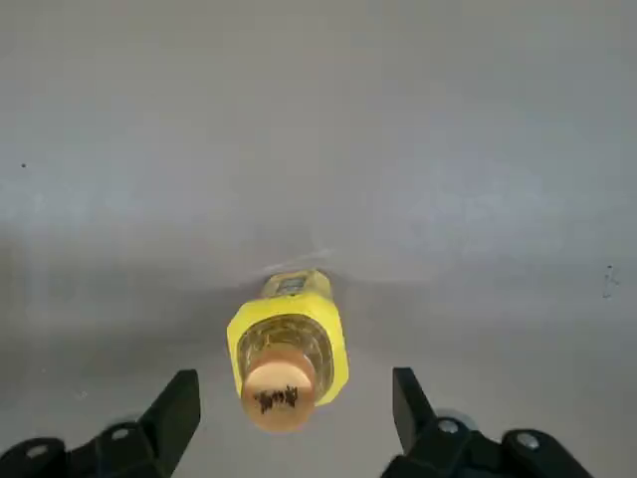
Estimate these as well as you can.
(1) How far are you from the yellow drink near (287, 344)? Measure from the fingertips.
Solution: 0.013 meters
